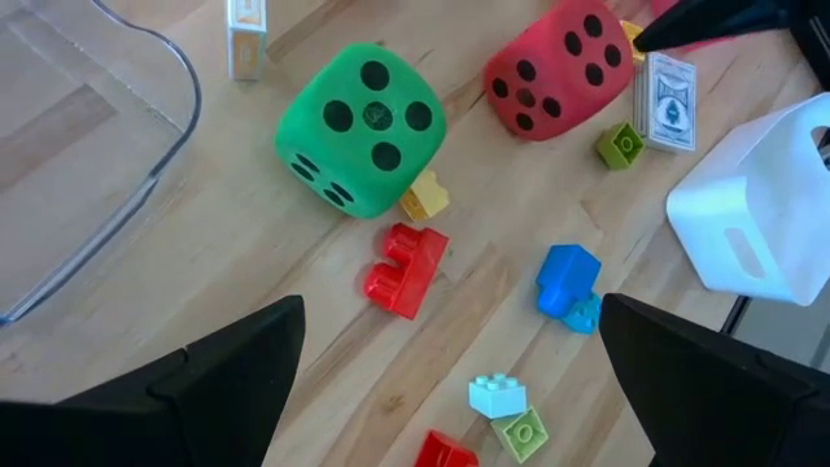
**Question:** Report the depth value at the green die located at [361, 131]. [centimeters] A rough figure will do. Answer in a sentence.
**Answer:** From where the picture was taken, the green die located at [361, 131] is about 23 centimeters away.

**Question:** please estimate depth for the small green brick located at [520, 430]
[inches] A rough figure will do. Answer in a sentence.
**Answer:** The small green brick located at [520, 430] has a depth from the camera of 13 inches.

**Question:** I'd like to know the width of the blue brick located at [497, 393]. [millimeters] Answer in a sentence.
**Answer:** In reality, the blue brick located at [497, 393] is 42 millimeters wide.

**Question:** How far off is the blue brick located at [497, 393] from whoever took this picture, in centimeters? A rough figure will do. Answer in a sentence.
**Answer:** Measured from the camera, the blue brick located at [497, 393] is 31 centimeters away.

